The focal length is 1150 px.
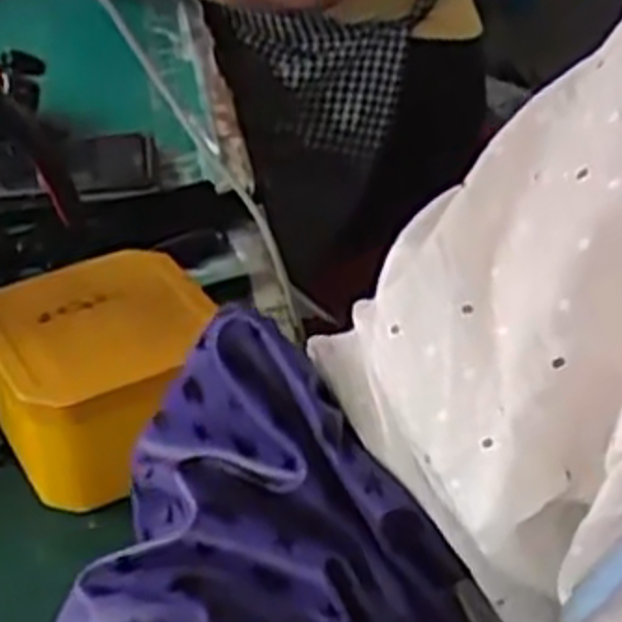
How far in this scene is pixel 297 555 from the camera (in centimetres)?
30.1

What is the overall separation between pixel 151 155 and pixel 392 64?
376 millimetres

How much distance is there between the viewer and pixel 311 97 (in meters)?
1.065

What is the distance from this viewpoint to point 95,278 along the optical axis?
21.34 inches

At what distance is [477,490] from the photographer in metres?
0.287

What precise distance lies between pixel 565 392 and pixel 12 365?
0.942 ft

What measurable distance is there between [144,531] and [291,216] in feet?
2.342

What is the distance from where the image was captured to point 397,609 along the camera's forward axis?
32.2 cm

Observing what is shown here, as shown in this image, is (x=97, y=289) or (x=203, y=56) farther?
(x=203, y=56)

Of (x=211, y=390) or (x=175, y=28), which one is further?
(x=175, y=28)

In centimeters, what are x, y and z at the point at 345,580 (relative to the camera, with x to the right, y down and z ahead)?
(0.9, 7.1, 30.7)

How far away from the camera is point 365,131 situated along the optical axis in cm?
107.4

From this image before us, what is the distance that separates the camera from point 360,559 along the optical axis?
1.048 feet

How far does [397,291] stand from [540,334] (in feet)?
0.190

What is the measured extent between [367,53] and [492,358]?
816 mm

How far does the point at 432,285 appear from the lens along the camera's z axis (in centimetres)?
30.1

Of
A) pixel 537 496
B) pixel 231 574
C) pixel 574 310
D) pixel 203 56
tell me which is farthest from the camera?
pixel 203 56

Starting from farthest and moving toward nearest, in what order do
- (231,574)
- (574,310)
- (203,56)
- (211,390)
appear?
(203,56)
(211,390)
(231,574)
(574,310)

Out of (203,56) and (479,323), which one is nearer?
(479,323)

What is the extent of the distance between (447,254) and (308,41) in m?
0.797

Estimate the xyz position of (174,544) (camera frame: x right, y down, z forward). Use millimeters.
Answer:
(-37, 62, 306)

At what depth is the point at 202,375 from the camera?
338 millimetres

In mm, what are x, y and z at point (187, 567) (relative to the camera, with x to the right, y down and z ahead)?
(-33, 69, 307)
